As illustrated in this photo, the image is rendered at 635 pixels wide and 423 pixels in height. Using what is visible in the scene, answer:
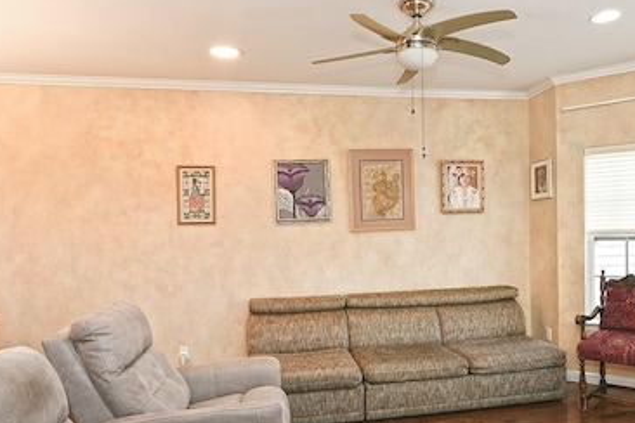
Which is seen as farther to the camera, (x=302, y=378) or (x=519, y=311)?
(x=519, y=311)

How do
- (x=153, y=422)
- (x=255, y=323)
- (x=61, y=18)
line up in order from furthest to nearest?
(x=255, y=323) → (x=61, y=18) → (x=153, y=422)

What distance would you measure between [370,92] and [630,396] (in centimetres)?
339

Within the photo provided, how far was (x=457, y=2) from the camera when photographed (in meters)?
2.87

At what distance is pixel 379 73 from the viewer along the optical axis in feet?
14.0

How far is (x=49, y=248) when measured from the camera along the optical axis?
455 cm

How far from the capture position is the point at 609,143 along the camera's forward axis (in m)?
4.03

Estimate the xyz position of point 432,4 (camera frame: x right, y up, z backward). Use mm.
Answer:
(661, 1166, -2866)

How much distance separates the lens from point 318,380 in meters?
3.71

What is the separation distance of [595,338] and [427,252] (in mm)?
1670

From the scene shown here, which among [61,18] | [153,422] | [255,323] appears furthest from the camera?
[255,323]

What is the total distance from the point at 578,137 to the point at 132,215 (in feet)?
12.6

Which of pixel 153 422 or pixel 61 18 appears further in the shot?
pixel 61 18

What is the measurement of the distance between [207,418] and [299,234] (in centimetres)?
242

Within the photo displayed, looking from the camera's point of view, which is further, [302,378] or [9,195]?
[9,195]

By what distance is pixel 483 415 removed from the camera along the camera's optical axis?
3.70m

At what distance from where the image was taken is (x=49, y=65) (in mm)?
4266

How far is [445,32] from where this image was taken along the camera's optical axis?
2.39m

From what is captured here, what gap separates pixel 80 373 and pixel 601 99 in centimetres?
411

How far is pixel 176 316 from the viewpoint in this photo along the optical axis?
180 inches

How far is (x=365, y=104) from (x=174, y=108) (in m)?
1.63

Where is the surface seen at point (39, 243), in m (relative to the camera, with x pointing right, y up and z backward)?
(-2.16, -0.26, -4.55)

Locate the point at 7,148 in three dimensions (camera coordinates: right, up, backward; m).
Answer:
(-2.37, 0.49, -4.54)
